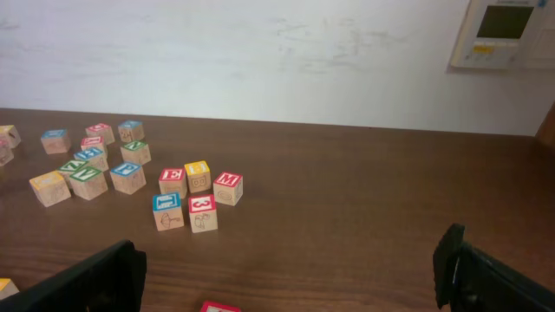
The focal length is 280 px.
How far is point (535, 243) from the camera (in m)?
0.338
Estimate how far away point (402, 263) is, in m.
0.303
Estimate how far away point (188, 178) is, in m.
0.382
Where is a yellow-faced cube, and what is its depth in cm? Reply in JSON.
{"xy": [197, 168], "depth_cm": 39.4}
